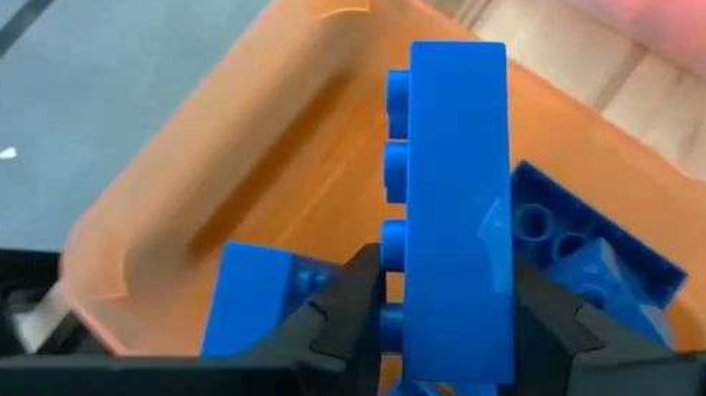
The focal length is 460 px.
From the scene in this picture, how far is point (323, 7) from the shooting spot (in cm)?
15.2

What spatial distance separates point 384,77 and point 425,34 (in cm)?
4.9

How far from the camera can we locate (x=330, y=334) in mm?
65

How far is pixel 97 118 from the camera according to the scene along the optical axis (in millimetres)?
1283

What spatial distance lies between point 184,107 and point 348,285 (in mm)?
85

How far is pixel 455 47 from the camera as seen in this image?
8.9 centimetres

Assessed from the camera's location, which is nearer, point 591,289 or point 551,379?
point 551,379

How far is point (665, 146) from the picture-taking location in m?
0.171

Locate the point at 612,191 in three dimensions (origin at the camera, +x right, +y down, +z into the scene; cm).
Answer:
(8.4, -0.2, 14.1)

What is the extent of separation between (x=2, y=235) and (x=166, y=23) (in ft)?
2.313

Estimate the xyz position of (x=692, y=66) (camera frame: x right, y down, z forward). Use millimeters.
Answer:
(134, -52, 168)

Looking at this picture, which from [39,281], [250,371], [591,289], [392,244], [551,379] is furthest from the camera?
[39,281]

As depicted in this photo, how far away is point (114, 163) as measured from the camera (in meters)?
1.238

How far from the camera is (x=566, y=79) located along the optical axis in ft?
0.598

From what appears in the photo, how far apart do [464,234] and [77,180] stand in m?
1.384

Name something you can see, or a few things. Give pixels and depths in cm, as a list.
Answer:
- blue block [459, 214]: 8.3 cm

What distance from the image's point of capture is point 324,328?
0.221ft

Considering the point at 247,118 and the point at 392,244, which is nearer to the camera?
the point at 392,244
